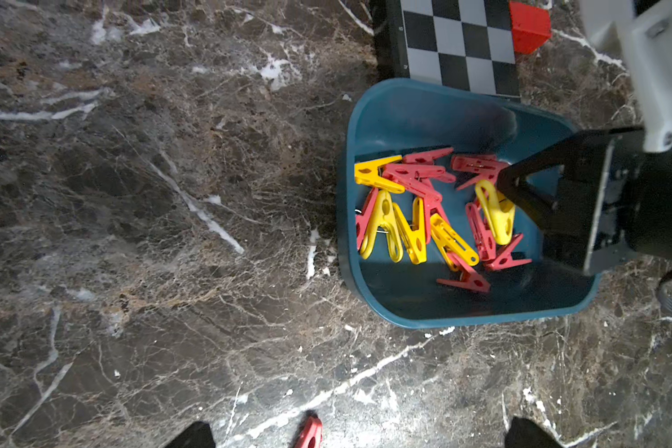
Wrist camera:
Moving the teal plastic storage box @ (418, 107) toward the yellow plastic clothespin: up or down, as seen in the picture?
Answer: Down.
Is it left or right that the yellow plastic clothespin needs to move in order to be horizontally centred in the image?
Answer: Left.
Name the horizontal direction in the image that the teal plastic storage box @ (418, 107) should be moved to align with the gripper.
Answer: Left.
